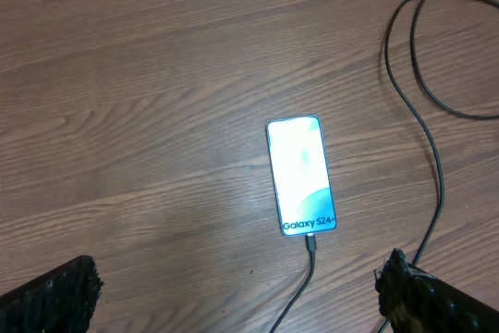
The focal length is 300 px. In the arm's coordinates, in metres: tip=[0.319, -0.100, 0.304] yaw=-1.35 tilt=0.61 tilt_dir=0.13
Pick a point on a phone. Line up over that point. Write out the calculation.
Phone: pixel (294, 134)
Where the gripper would land: (228, 227)
Offset right in the picture ~ 0.087 m
Offset up in the picture ~ 0.127 m
Picture right, in the arm's axes = (cos(yaw), sin(yaw)) = (cos(-1.35), sin(-1.35)) = (0.219, -0.976)
Picture up, in the arm's axes = (-sin(yaw), cos(yaw)) = (0.976, 0.219)
Move = offset right * picture right + offset up * picture up = 0.087 * (0.219, -0.976) + 0.127 * (0.976, 0.219) = (0.143, -0.057) m
New position = tip + move = (0.319, -0.100) + (0.143, -0.057) = (0.462, -0.157) m
Length of the move = sqrt(0.143**2 + (-0.057)**2) = 0.154 m
Lined up to begin with (within 0.02 m)? 0.154 >= 0.02, so no
